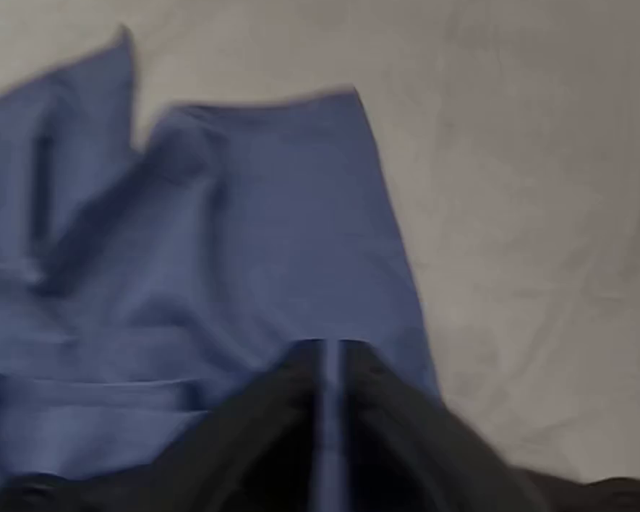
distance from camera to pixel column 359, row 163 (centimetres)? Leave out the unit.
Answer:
24
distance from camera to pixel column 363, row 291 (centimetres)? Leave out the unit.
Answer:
20
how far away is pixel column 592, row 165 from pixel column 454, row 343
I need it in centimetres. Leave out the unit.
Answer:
16
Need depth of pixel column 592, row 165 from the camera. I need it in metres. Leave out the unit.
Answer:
0.24
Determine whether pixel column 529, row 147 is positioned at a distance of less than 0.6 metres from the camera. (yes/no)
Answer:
Yes.
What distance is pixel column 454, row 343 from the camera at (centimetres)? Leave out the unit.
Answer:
19
